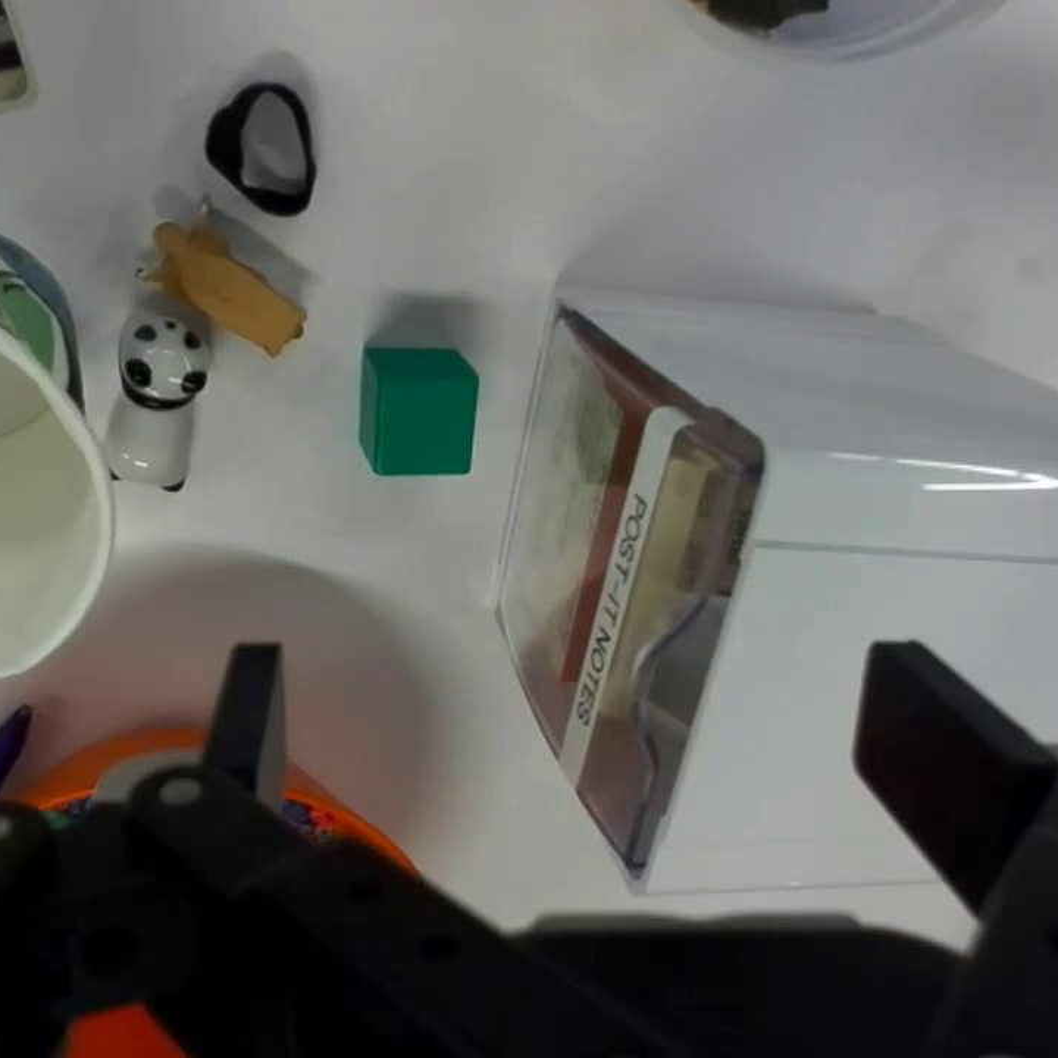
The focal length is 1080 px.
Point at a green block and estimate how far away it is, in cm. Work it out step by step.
Position in the image: (416, 379)
Edge pixels: (418, 474), (420, 349)
Size in pixels = √((420 − 418)² + (474 − 349)²) = 125 px
Actual size ≈ 3.8 cm
Distance = focal length × actual size / size in pixels = 1080 × 3.8 / 125 = 32.8 cm
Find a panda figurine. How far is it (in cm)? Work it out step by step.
Position in the image: (168, 335)
Edge pixels: (137, 481), (174, 304)
Size in pixels = √((174 − 137)² + (481 − 304)²) = 181 px
Actual size ≈ 5.3 cm
Distance = focal length × actual size / size in pixels = 1080 × 5.3 / 181 = 31.6 cm
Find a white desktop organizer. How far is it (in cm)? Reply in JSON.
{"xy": [905, 497], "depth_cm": 21.4}
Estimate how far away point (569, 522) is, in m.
0.301
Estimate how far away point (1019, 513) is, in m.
0.221
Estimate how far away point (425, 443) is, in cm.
31.4
